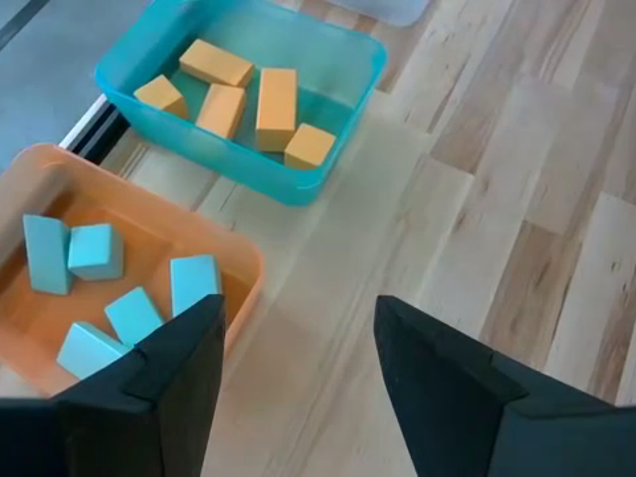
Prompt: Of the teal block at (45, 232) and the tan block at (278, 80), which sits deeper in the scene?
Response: the tan block

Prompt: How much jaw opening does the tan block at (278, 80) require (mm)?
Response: 30 mm

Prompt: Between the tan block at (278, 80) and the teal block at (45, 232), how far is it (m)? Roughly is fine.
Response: 0.21 m

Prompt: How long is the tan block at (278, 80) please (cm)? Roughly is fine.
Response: 7 cm

